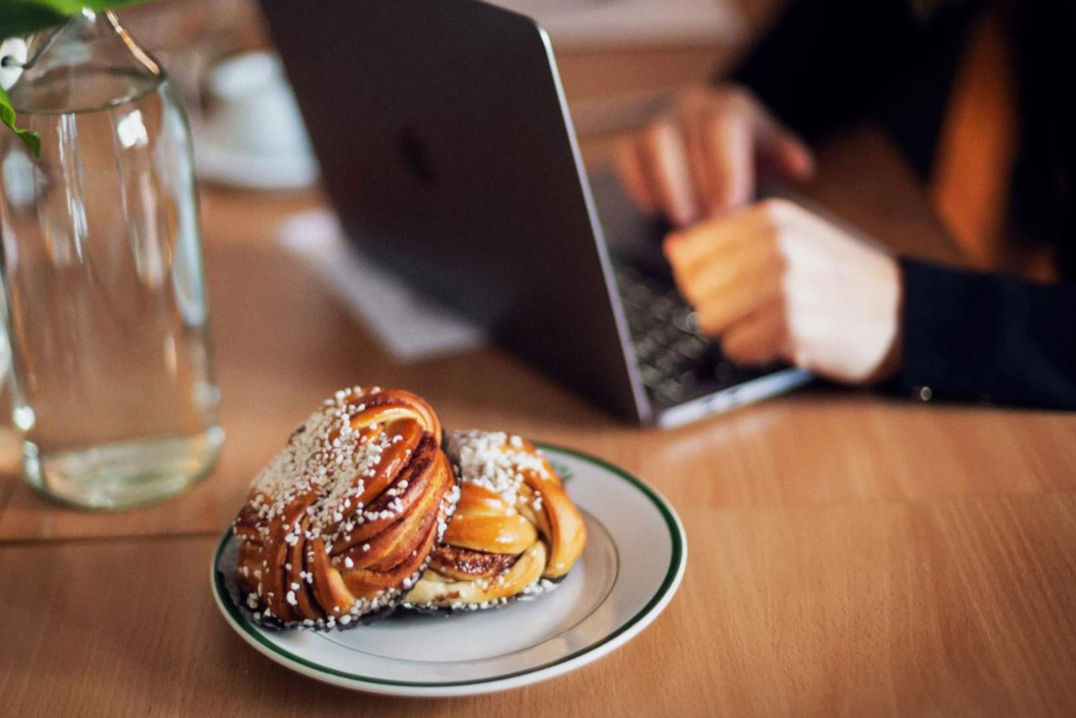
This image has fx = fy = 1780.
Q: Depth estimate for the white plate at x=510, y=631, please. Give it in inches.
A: 29.5 inches.
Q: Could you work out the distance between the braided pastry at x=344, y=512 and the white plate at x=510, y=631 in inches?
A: 3.6 inches.
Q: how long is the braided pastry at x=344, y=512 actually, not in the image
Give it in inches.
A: 4.3 inches.
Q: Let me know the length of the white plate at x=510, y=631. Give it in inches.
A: 7.1 inches.
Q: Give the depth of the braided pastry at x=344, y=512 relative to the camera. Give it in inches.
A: 28.1 inches.
